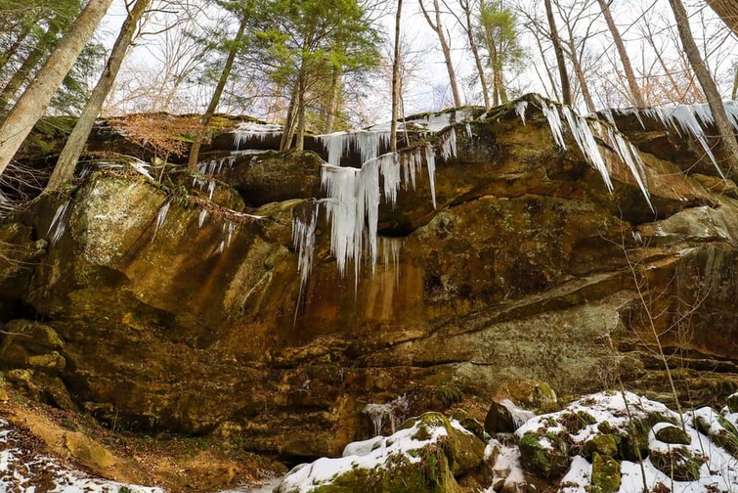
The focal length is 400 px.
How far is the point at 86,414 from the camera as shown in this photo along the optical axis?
681 cm

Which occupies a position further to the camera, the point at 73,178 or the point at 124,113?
the point at 124,113

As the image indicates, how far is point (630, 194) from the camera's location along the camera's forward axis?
685 cm

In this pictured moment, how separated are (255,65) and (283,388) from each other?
7.49 m

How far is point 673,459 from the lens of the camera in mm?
4020

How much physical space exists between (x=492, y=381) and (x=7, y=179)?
10624 millimetres

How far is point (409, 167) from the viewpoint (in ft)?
23.9

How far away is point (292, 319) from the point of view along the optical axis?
7.28 metres

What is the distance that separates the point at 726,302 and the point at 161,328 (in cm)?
973

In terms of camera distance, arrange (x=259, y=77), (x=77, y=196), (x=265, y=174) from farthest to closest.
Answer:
(x=259, y=77) > (x=265, y=174) > (x=77, y=196)

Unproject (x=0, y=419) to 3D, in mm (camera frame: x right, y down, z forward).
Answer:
(-4296, 2014, 5181)

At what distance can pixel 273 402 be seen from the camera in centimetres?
748

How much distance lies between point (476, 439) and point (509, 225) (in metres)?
3.90

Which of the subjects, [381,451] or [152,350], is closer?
[381,451]

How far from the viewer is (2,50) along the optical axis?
836 centimetres

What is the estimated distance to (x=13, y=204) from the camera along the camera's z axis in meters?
8.16

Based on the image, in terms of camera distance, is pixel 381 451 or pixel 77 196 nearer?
pixel 381 451

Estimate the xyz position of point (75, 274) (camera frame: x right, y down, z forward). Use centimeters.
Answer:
(-416, 38, 613)

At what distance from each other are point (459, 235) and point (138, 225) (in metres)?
5.23

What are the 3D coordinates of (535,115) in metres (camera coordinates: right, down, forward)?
(2.97, -2.33, 6.79)

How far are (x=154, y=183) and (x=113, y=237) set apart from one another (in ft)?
3.37

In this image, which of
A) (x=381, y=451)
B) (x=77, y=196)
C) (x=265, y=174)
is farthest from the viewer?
(x=265, y=174)

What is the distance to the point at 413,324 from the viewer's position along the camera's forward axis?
7.43 metres
